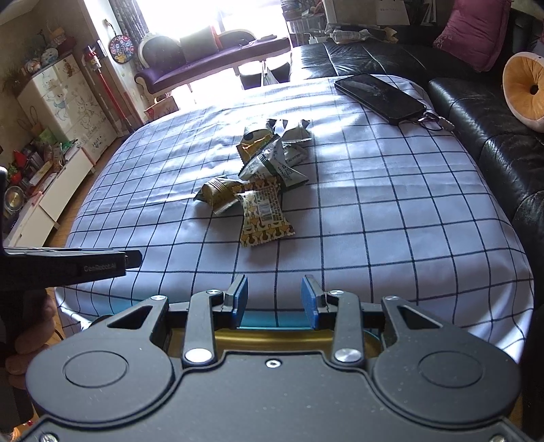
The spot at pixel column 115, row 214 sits 0.332 meters from the camera.
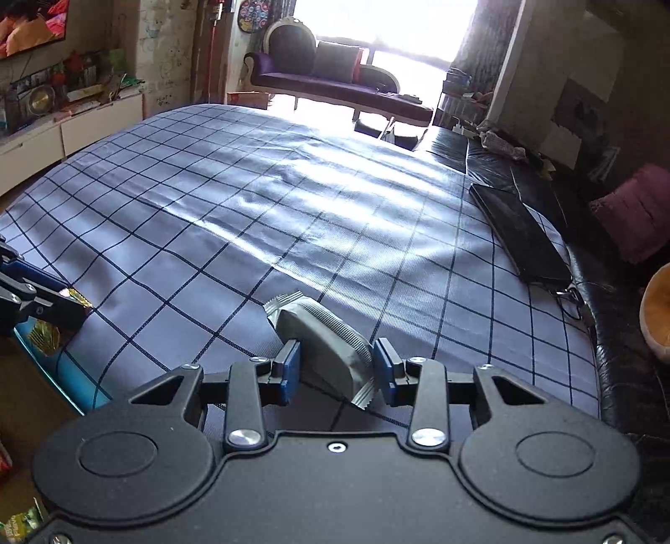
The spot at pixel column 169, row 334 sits 0.148 meters from the camera.
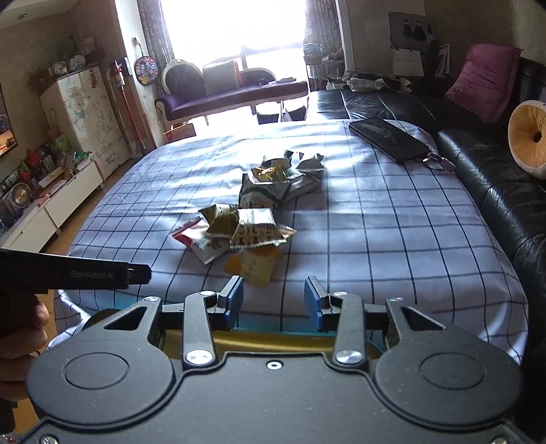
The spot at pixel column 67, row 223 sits 1.662 meters from the camera.
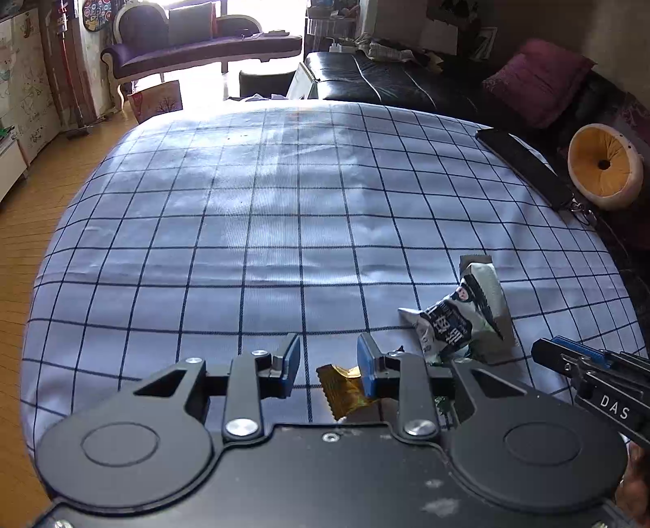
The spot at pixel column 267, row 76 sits 1.347 meters from the camera.
